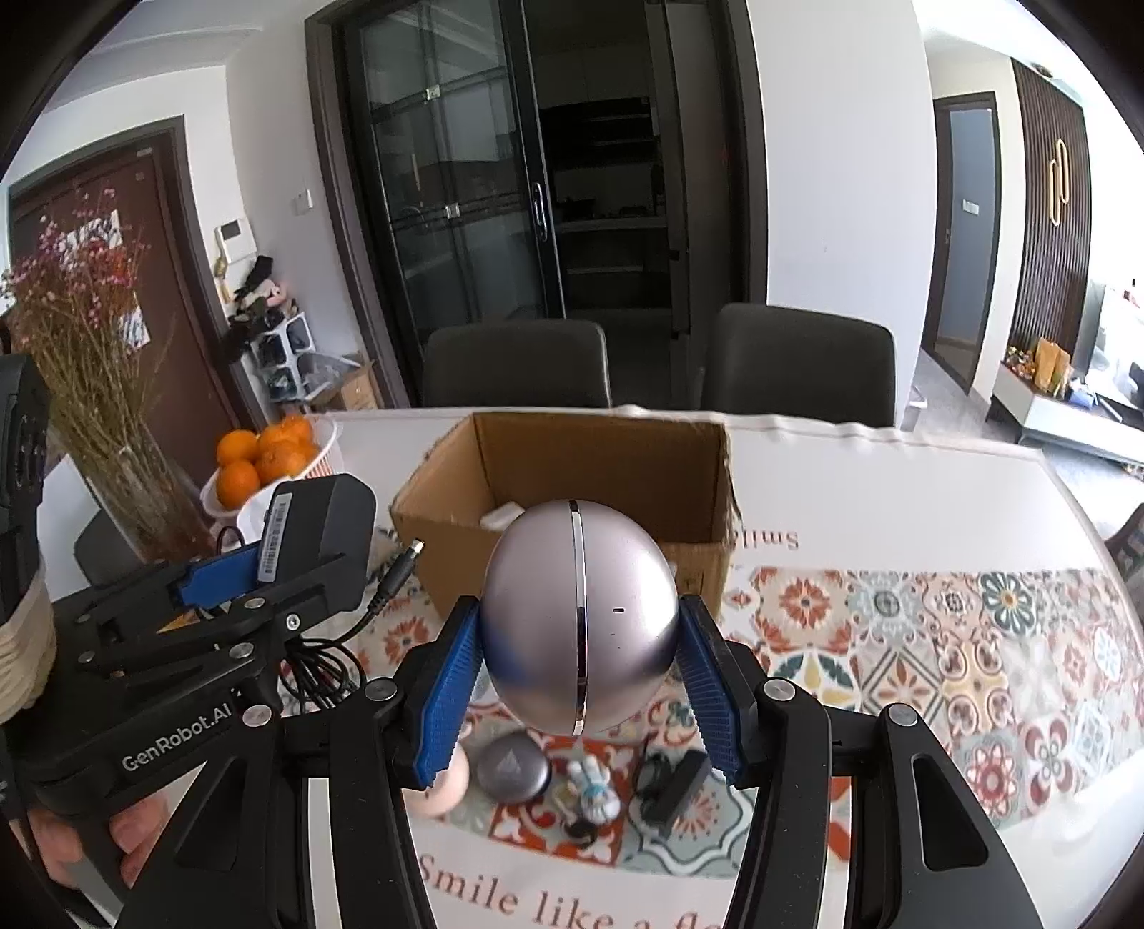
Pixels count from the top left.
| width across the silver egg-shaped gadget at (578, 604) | 4.8 cm |
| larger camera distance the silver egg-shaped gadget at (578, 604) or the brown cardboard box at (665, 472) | the brown cardboard box |
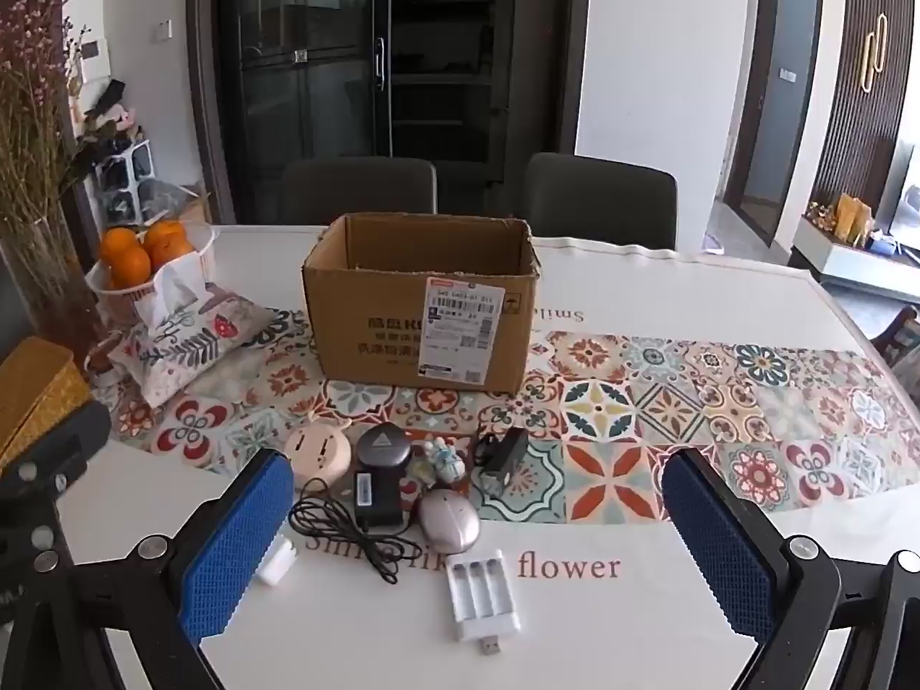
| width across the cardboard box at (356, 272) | 23.8 cm |
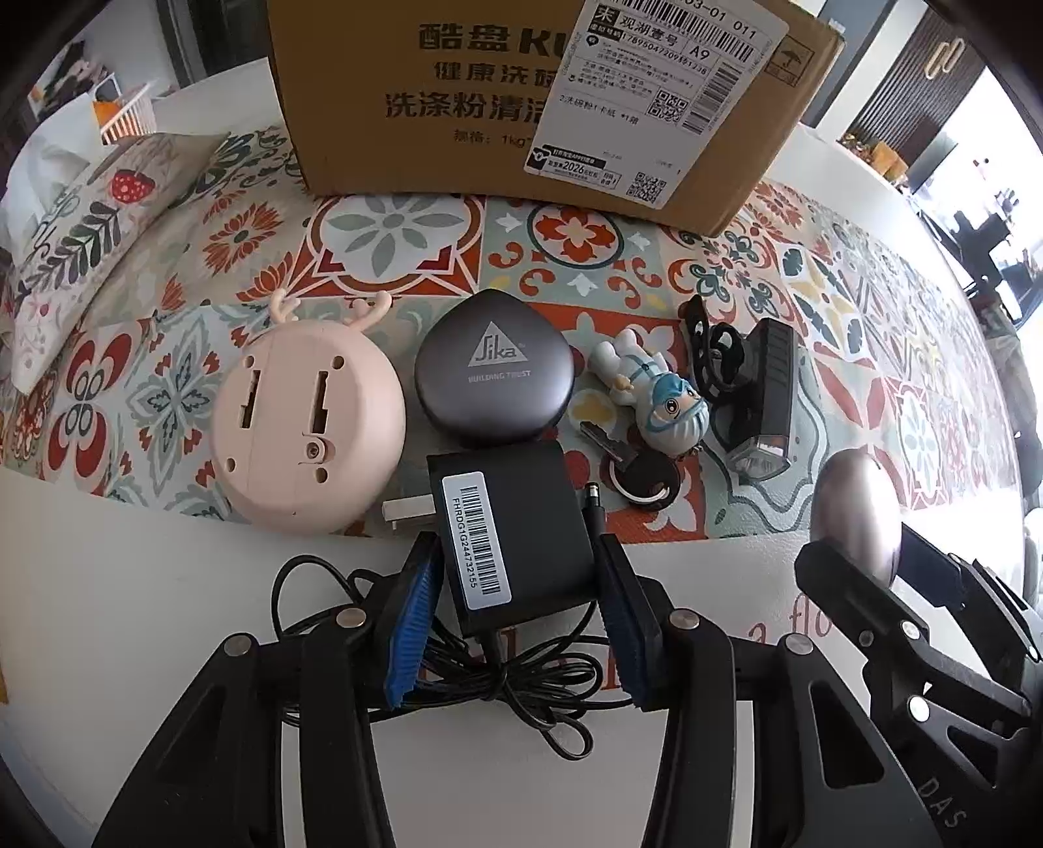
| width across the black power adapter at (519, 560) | 4.0 cm |
